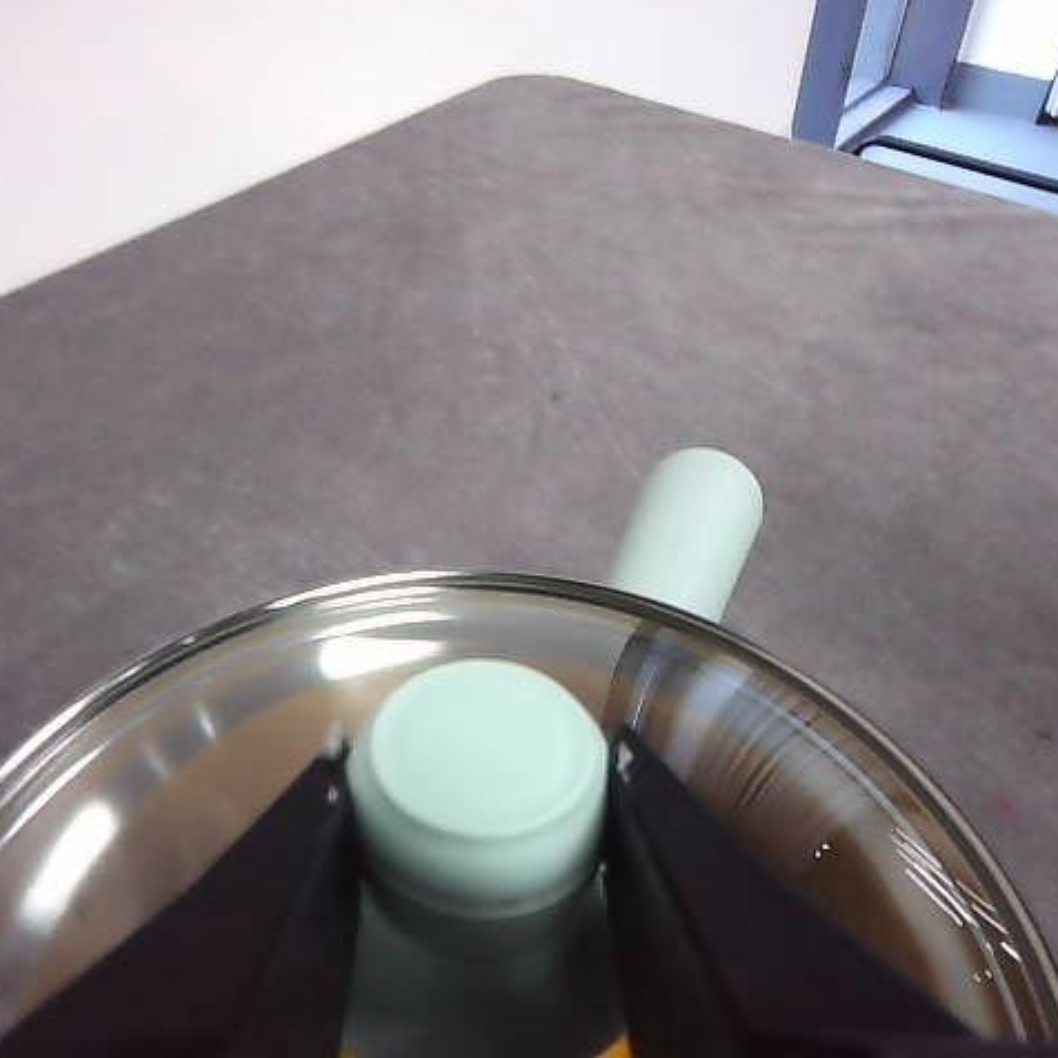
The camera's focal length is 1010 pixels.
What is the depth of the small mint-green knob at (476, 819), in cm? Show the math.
Actual size: about 2.8 cm
Edge pixels: (476, 661), (476, 916)
Size in pixels = 916 - 661 = 255 px
Depth = focal length * actual size / size in pixels = 1010 * 2.8 / 255 = 11.1 cm
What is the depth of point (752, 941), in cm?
7.7
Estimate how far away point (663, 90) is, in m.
1.033
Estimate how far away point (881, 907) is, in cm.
15.7
